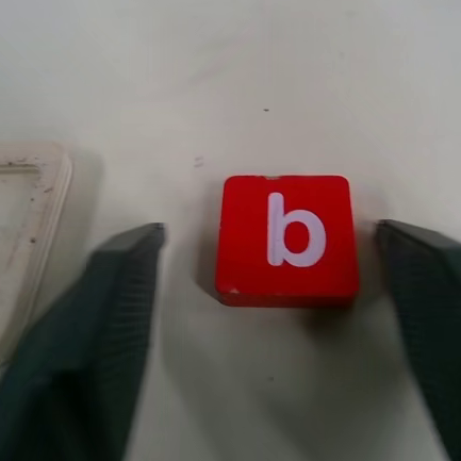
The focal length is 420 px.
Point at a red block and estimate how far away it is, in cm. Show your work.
Position in the image: (285, 236)
Opposite edges: (219, 241), (355, 241)
Size in the image = 355 - 219 = 136 px
Physical size ~ 3.1 cm
Distance from the camera = focal length * physical size / size in the image = 420 * 3.1 / 136 = 9.6 cm
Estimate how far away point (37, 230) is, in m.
0.106
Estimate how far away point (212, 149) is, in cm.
12.1
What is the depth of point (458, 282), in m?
0.070
